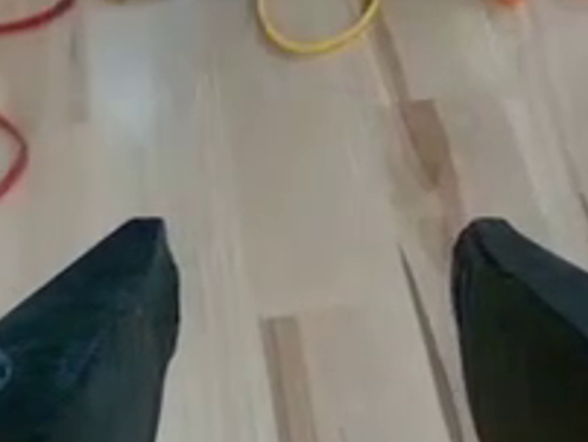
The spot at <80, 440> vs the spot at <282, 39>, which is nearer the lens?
the spot at <80, 440>

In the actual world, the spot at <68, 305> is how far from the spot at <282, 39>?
roughly 9.9 inches

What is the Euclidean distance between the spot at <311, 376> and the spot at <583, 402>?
roughly 7.5 inches

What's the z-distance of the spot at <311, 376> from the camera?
roughly 10.5 inches

